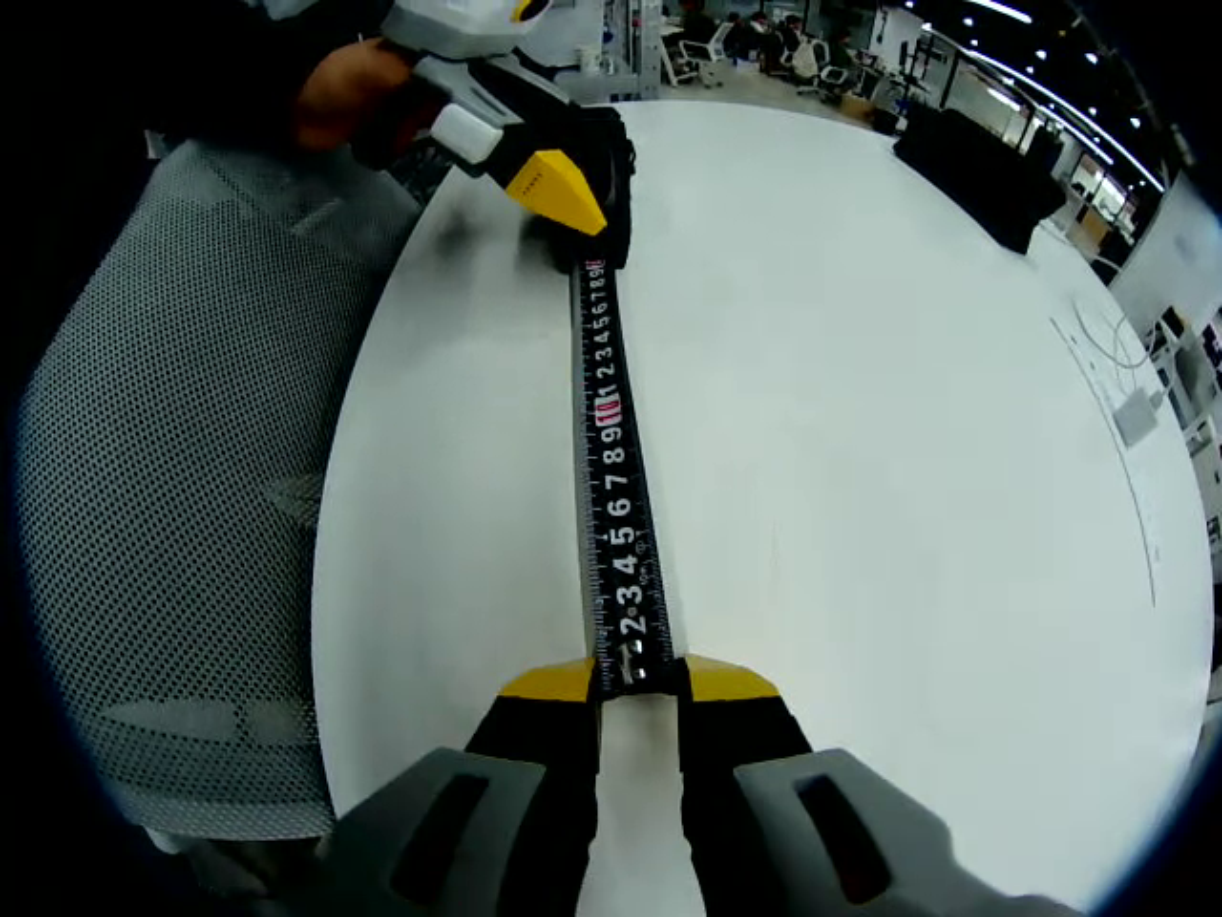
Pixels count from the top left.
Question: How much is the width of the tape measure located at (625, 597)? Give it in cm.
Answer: 2.3cm

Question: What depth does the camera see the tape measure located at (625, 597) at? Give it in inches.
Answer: 4.9in

